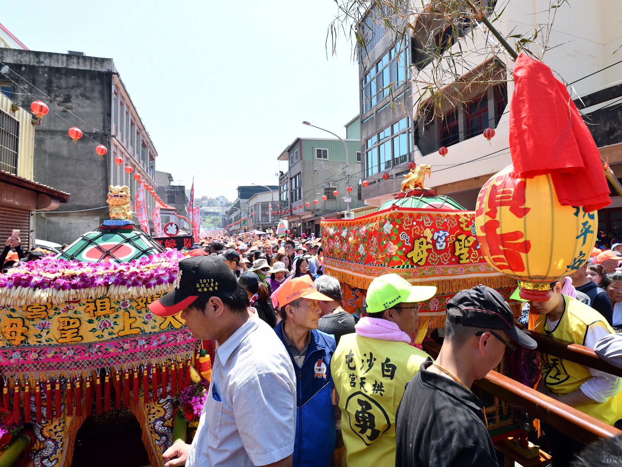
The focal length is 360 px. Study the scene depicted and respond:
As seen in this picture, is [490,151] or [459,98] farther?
[490,151]

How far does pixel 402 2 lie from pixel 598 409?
9.86 feet

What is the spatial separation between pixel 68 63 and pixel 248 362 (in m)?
23.4

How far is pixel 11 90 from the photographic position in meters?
17.1

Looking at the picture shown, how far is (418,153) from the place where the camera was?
17.0 meters

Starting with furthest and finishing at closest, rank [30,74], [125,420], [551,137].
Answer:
[30,74], [125,420], [551,137]

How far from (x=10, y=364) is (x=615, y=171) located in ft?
47.7

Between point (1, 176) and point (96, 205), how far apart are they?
1152cm

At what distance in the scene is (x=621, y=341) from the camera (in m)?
1.95

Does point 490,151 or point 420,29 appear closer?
point 420,29

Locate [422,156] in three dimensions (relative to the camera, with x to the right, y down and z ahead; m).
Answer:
(5.35, -3.66, 16.79)

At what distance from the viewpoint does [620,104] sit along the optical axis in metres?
8.36

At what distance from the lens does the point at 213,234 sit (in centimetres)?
6756

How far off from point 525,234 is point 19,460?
3.98 meters

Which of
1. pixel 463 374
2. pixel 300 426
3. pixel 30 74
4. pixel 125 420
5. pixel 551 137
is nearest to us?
pixel 463 374

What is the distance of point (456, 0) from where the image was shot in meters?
2.14

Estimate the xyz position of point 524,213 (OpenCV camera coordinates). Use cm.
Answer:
(127, -12, 206)

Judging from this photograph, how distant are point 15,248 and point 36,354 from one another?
5.89 meters

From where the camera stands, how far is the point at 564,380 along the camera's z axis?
2.44m

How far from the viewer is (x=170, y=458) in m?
2.26

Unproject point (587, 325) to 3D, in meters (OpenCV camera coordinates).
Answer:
(1.96, 0.65, 2.45)

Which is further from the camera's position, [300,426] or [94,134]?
[94,134]

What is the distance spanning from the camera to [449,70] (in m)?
2.42
